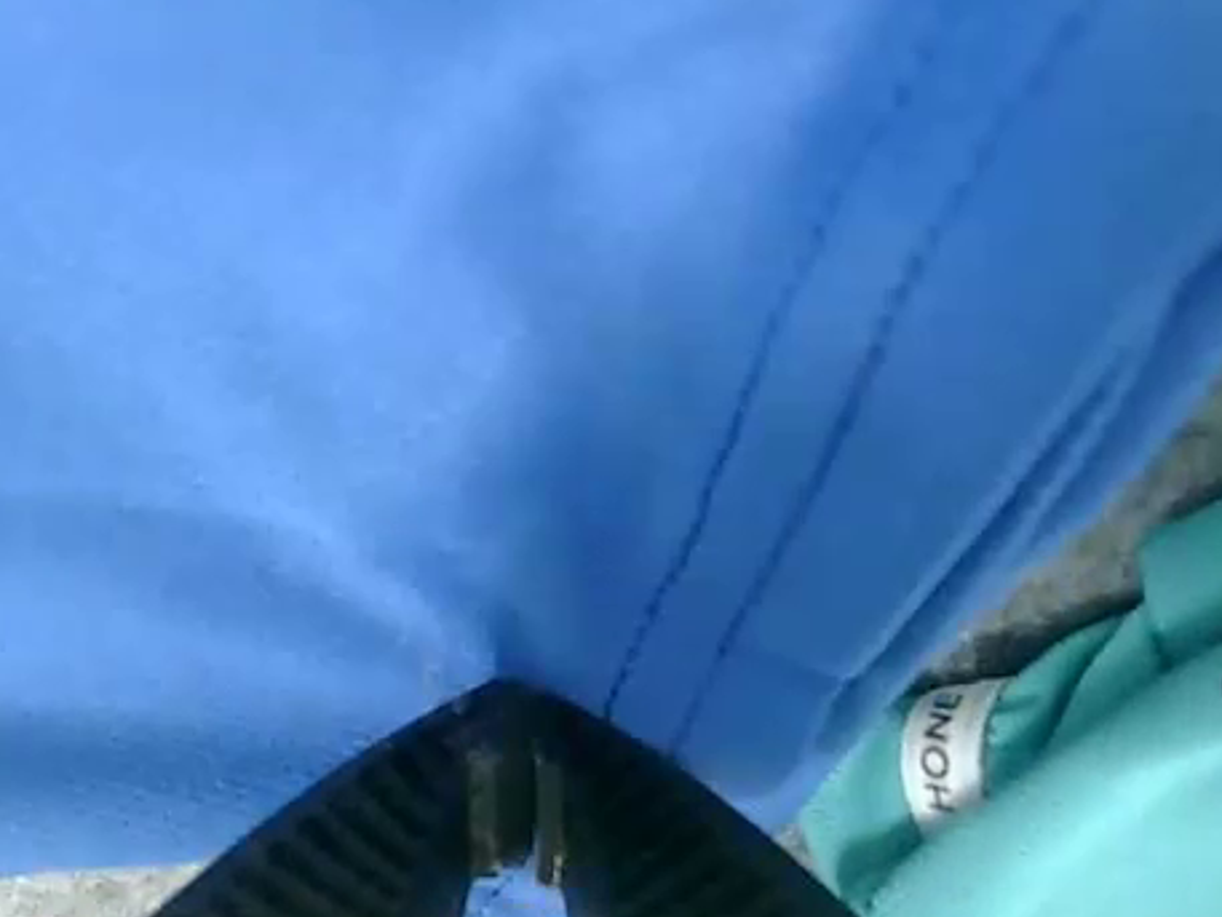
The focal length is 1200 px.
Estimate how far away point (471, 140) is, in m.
0.108
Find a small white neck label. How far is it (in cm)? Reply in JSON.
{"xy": [950, 752], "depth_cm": 13.1}
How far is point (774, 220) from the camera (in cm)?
10.9
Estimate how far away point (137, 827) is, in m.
0.154
